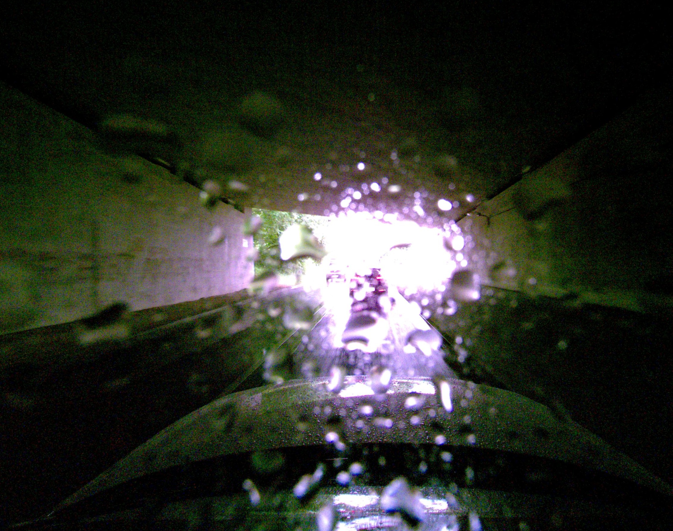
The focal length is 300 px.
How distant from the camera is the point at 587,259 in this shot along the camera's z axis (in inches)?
319

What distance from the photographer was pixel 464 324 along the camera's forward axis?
6470 millimetres

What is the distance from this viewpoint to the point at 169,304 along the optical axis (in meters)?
11.9

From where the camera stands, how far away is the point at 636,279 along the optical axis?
21.4ft

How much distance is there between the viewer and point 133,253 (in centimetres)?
1022

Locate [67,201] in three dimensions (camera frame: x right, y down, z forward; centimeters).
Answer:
(-666, -159, 816)

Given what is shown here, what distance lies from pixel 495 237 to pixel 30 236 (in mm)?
16497

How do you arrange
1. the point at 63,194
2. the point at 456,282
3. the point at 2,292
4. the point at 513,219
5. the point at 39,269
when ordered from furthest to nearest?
the point at 456,282 → the point at 513,219 → the point at 63,194 → the point at 39,269 → the point at 2,292

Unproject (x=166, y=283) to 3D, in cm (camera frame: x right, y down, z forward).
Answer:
(-618, 65, 1171)

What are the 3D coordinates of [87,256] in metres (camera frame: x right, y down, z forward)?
(-6.56, -0.24, 8.68)

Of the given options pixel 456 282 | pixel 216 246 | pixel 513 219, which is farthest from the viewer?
pixel 456 282

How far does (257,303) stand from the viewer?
1218 centimetres

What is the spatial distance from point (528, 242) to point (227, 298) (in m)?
13.0

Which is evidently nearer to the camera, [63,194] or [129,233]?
[63,194]

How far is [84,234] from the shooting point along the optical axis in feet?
28.1

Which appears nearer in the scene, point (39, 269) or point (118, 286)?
point (39, 269)

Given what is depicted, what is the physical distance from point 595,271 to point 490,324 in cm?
449

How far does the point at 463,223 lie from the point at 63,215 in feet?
62.8

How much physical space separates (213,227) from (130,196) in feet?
16.8

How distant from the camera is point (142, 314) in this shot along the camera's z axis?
962 cm

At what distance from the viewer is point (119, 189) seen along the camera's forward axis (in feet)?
32.0

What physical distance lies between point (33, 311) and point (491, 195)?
698 inches

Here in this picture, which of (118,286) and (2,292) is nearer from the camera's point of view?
(2,292)
